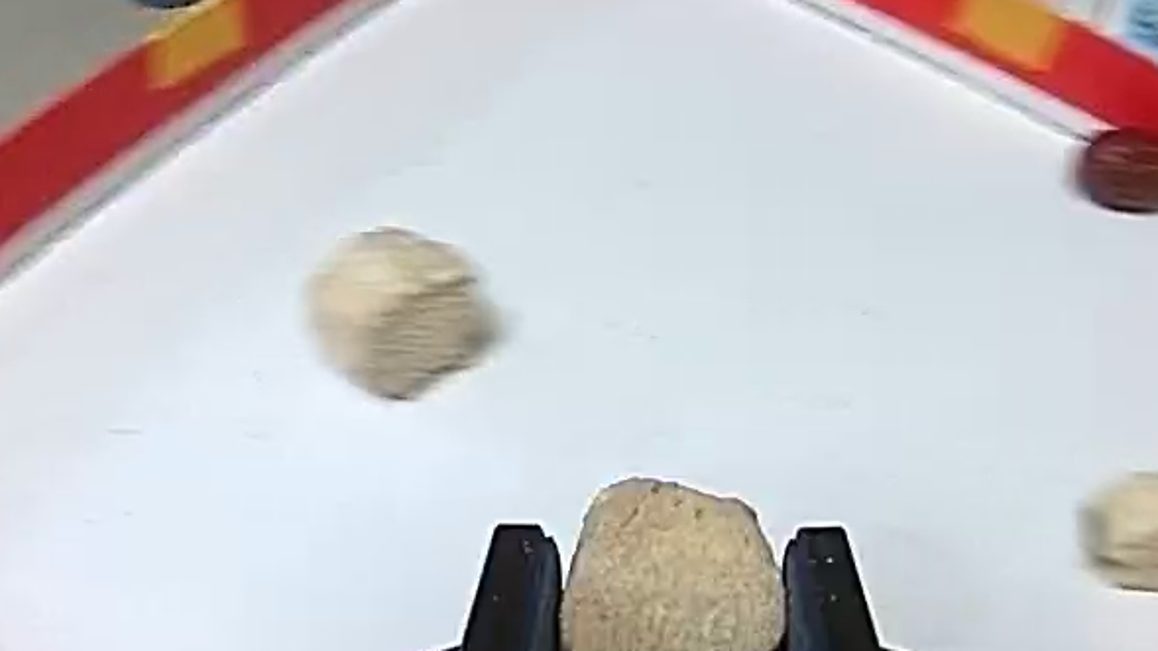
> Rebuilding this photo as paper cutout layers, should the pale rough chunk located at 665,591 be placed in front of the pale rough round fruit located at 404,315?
Yes.
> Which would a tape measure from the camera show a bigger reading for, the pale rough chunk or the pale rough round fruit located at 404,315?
The pale rough round fruit.
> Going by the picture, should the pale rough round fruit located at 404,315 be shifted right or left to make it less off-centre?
Right.
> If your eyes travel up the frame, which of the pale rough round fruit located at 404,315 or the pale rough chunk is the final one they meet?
The pale rough round fruit.
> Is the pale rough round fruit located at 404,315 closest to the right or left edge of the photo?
Left.
